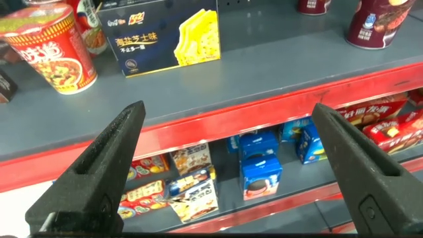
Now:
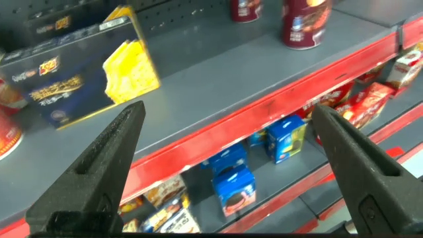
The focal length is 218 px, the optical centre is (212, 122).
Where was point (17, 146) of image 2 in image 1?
[92, 84]
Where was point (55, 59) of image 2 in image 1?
[143, 13]
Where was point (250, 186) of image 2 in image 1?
[275, 176]
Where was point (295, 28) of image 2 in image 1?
[367, 25]
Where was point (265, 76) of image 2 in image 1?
[324, 67]
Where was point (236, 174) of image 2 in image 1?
[265, 161]
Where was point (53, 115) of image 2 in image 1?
[127, 63]
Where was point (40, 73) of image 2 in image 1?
[129, 23]
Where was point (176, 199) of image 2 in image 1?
[204, 170]
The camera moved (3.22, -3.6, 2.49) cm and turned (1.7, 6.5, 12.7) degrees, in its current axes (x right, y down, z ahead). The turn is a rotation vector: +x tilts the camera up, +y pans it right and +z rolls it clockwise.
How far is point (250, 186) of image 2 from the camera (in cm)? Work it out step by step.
In image 1: (275, 176)
Lens distortion: small
Without the rotation = (275, 176) rotated by (-1.7, -6.5, -12.7) degrees = (260, 169)
Parallax in y = 169 - 186 = -17 px
Pixels from centre = 169 - 122 = 47 px
Depth = (focal length * move down - pixels from centre * move ahead) / parallax = (218 * (-3.6) - 47 * 2.49) / (-17) = (-784.8 - 117.03) / (-17) = -901.83 / (-17) = 53.0 cm
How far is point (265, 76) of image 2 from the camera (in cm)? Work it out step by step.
In image 1: (324, 67)
Lens distortion: small
Without the rotation = (324, 67) rotated by (-1.7, -6.5, -12.7) degrees = (281, 57)
Parallax in y = 57 - 76 = -19 px
Pixels from centre = 57 - 122 = -65 px
Depth = (focal length * move down - pixels from centre * move ahead) / parallax = (218 * (-3.6) - (-65) * 2.49) / (-19) = (-784.8 - (-161.85)) / (-19) = -622.95 / (-19) = 32.8 cm
